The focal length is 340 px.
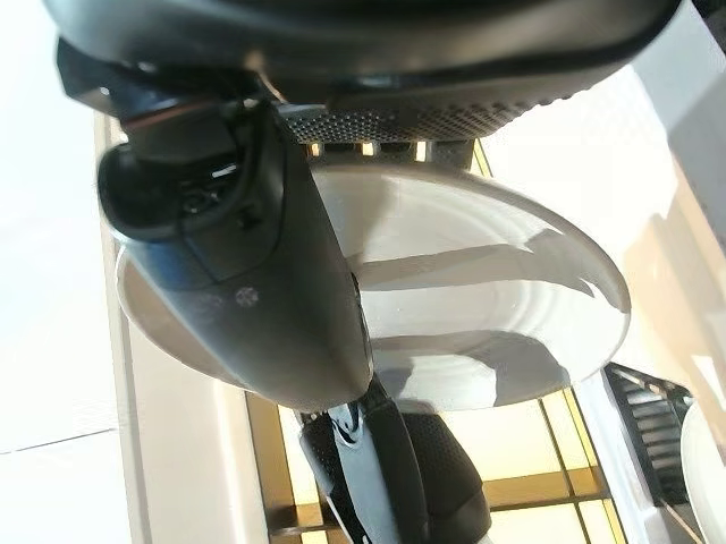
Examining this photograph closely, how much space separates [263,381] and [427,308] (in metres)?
0.090

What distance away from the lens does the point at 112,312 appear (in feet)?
2.299

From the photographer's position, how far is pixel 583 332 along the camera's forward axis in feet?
0.488

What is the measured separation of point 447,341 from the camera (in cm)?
17.6

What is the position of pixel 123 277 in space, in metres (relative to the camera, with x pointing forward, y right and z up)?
(0.123, -0.085, 0.002)

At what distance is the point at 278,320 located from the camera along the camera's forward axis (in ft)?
0.233

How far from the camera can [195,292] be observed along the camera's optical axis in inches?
2.55

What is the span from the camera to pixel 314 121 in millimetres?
68

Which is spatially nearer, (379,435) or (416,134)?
(416,134)

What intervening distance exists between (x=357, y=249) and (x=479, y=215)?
0.130ft

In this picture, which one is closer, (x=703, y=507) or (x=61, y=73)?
(x=61, y=73)

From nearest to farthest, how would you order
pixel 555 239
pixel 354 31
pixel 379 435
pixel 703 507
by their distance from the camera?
pixel 354 31 < pixel 555 239 < pixel 379 435 < pixel 703 507

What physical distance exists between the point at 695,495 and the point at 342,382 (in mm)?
497

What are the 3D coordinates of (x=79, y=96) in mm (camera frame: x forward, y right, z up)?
(52, -43, 28)

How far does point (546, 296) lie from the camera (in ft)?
0.453

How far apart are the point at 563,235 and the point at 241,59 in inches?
3.83

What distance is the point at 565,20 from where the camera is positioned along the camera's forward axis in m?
0.045

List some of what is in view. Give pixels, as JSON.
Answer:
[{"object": "plate", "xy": [477, 307]}]
